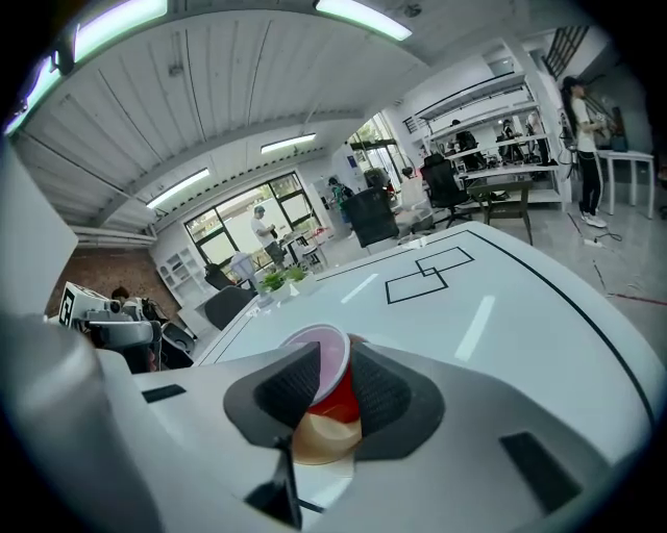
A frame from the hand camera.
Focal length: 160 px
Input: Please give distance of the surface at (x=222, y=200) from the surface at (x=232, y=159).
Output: 131.2 cm
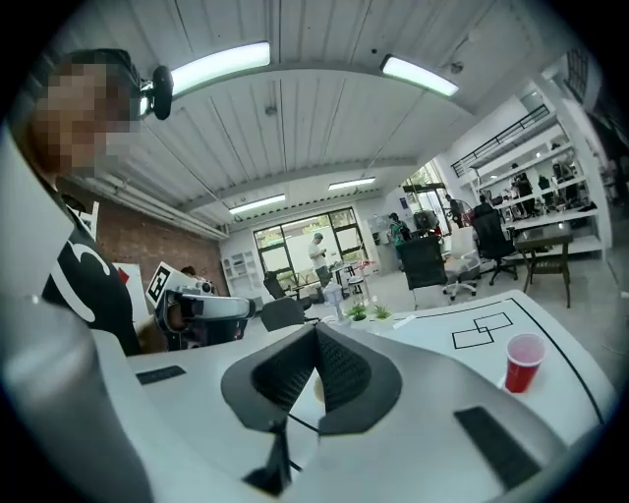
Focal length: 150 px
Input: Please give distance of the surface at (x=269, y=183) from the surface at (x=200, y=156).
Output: 128.8 cm
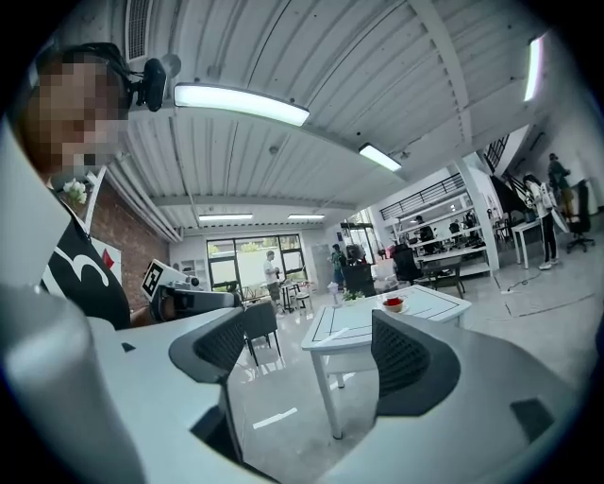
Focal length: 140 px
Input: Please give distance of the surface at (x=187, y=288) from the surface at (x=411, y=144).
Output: 358.7 cm
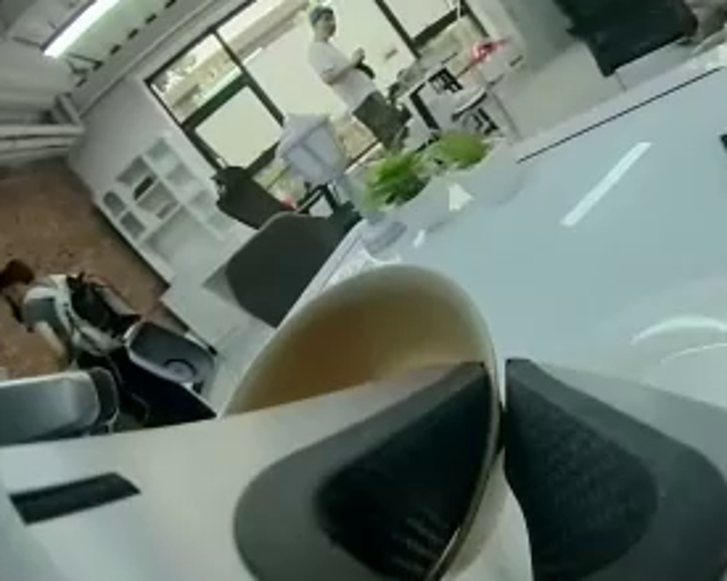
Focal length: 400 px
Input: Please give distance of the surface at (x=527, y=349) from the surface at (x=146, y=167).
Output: 440.2 cm
